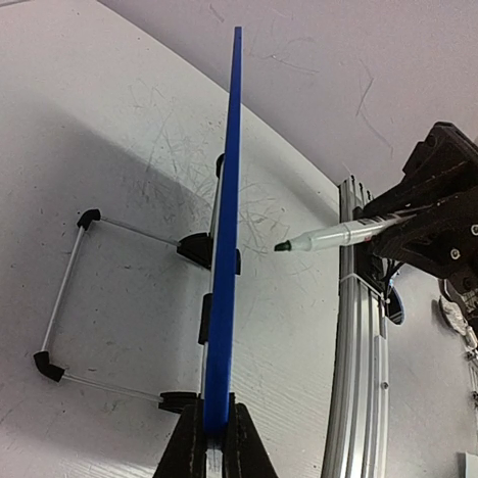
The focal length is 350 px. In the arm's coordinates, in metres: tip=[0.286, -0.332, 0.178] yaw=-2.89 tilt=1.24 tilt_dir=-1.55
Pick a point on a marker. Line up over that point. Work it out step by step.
Marker: at (339, 237)
Where the gripper would land: (82, 449)
Gap right in the image ≈ 0.046 m
Gap up in the image ≈ 0.073 m
Image right, in the arm's axes = (cos(yaw), sin(yaw)) = (cos(-2.89), sin(-2.89)) = (-0.969, -0.249)
Image up, in the arm's axes = (-sin(yaw), cos(yaw)) = (0.249, -0.969)
Move = gap right × image right + gap up × image up = 0.046 × (-0.969, -0.249) + 0.073 × (0.249, -0.969) = (-0.026, -0.082) m
Goal = tip + move = (0.286, -0.332) + (-0.026, -0.082) = (0.260, -0.414) m
Distance to move = √((-0.026)² + (-0.082)²) = 0.086 m
Lined up to begin with (within 0.02 m)? 0.086 ≥ 0.02, so no
